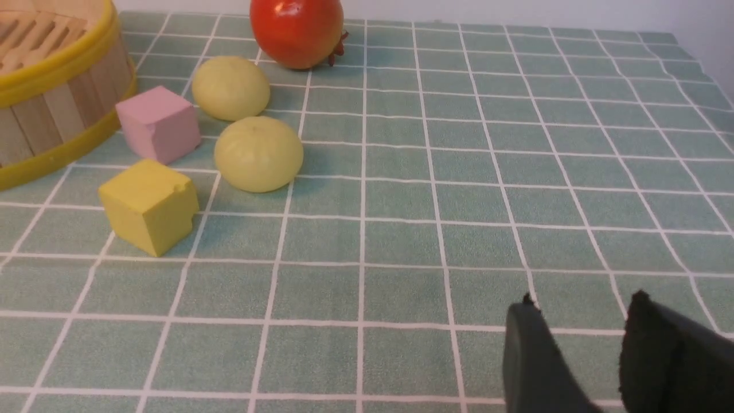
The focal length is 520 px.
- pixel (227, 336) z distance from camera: 10.4 in
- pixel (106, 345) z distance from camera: 10.1 in
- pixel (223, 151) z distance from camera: 12.9 in
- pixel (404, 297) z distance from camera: 11.4 in
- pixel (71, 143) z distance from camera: 13.8 in
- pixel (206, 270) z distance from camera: 11.6 in
